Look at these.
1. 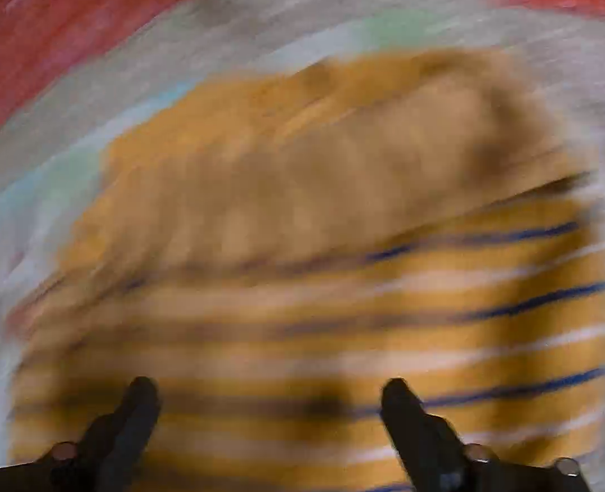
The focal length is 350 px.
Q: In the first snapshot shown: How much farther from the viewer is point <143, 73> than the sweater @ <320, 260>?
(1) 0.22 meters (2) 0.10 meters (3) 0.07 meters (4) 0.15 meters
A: (4)
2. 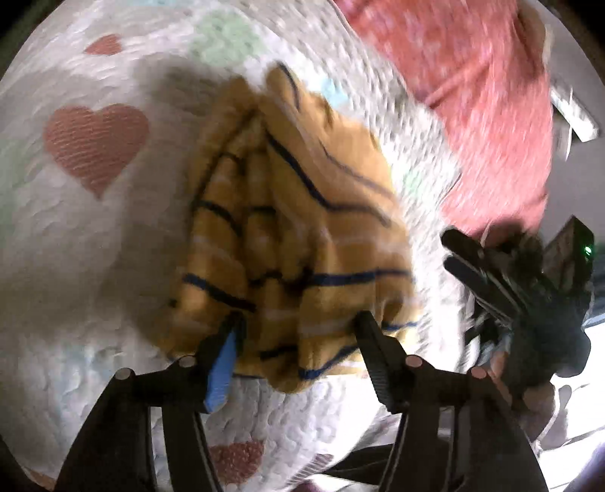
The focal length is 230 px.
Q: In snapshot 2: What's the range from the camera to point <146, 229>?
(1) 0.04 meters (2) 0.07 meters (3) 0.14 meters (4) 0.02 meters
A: (3)
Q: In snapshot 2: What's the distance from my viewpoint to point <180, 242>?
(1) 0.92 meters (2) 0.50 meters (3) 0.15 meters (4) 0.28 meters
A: (3)
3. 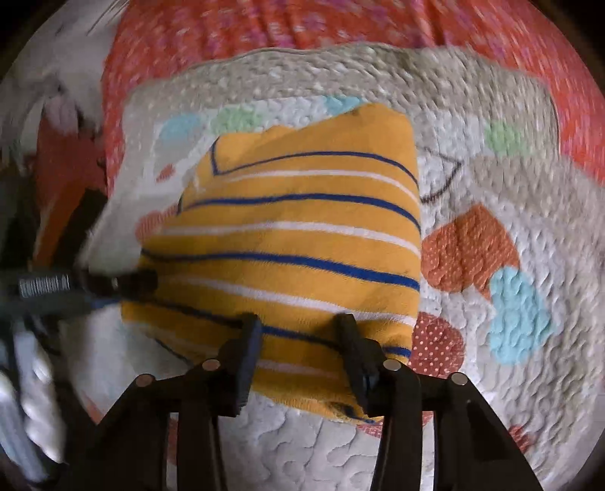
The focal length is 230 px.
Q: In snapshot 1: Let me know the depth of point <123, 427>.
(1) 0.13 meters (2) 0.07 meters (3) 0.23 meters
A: (2)
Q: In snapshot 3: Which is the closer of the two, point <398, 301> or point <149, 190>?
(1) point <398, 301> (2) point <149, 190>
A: (1)
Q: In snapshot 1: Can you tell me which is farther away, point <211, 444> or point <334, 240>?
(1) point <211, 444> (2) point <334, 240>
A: (2)
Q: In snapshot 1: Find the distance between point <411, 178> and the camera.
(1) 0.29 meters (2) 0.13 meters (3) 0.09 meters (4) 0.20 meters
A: (4)
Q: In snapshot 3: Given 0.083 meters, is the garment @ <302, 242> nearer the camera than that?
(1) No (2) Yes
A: (1)
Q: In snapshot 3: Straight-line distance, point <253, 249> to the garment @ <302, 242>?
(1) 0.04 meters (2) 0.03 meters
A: (2)
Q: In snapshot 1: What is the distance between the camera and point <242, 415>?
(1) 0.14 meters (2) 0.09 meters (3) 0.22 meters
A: (1)
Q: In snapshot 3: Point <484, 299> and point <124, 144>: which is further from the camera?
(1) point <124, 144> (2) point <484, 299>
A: (1)
